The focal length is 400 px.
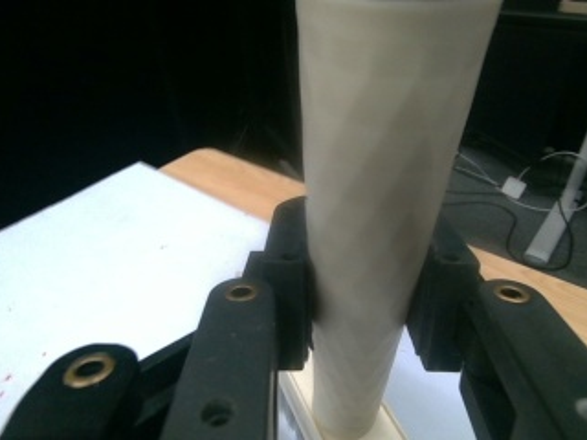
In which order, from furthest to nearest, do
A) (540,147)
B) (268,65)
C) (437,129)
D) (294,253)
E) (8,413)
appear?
(540,147) → (268,65) → (8,413) → (294,253) → (437,129)

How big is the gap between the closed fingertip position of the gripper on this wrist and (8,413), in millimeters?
278

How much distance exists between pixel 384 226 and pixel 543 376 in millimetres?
30

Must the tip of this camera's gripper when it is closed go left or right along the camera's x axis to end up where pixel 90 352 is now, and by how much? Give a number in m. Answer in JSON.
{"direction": "left", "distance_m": 0.047}

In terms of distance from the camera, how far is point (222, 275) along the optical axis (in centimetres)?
34.7

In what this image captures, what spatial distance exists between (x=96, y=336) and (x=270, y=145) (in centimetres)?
127.7

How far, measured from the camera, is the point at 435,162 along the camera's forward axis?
59 mm

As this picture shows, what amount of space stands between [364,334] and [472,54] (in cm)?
5.8

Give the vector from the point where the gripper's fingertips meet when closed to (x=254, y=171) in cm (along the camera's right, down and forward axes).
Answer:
(-6.6, -6.9, 40.8)

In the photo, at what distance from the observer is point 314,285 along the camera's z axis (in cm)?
8.3

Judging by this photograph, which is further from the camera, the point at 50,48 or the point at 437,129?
the point at 50,48

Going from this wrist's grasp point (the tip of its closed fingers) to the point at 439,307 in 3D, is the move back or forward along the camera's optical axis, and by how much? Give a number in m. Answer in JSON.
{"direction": "back", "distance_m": 0.035}

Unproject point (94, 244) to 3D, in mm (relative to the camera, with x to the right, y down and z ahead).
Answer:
(-190, 24, 395)

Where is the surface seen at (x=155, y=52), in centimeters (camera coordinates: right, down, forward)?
(-41.3, -50.4, 122.0)

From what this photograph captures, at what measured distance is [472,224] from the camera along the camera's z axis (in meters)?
1.419

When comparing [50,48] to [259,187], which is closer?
[259,187]

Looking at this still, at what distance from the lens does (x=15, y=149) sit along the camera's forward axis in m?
0.979

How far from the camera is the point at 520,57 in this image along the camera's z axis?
1394 millimetres

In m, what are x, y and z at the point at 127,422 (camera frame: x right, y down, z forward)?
(-0.023, 0.028, 0.057)

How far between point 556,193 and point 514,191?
14.6cm

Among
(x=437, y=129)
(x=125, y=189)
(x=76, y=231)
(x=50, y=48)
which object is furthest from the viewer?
(x=50, y=48)

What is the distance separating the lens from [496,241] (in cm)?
133.8

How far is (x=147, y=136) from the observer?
127.9cm

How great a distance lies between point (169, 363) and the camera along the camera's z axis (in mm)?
69

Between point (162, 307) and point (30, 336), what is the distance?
0.318 ft

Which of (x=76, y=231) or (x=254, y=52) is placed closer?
(x=76, y=231)

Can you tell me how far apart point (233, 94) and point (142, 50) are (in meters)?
0.399
